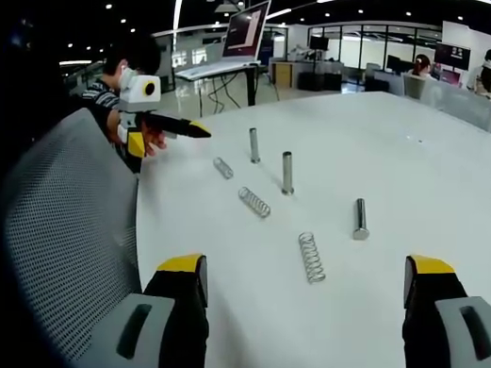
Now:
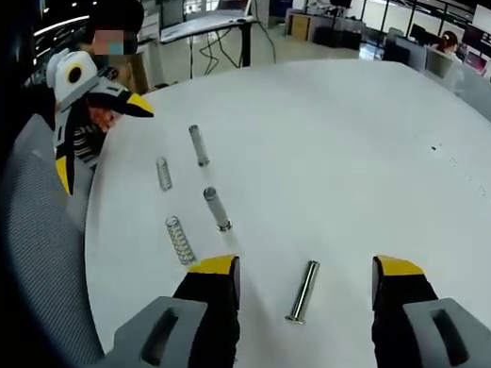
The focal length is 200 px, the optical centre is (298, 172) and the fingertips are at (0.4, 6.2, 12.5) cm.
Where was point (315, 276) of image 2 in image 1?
[363, 209]
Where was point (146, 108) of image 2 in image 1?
[205, 130]
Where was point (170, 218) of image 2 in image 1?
[241, 189]
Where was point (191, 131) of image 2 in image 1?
[251, 132]
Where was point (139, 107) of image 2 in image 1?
[200, 128]
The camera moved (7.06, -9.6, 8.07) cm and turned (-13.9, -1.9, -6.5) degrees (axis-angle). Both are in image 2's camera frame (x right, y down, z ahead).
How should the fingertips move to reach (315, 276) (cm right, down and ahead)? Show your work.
Match in image 1: (363, 209)
Lens distortion: too large to triangulate
Depth ≈ 16.1 cm
Right of the camera ≈ 1.5 cm
Down from the camera ≈ 9.2 cm
Offset = (right, down, depth) - fingertips = (1.5, 9.2, 16.1) - (0.4, 6.2, 12.5) = (1.1, 3.0, 3.6) cm
Between the fingers? no
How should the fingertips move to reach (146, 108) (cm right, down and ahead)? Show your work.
Match in image 1: (205, 130)
Lens distortion: too large to triangulate
Depth ≈ 19.3 cm
Right of the camera ≈ -19.6 cm
Down from the camera ≈ -8.2 cm
Offset = (right, down, depth) - fingertips = (-19.6, -8.2, 19.3) - (0.4, 6.2, 12.5) = (-20.0, -14.4, 6.8) cm
Between the fingers? no
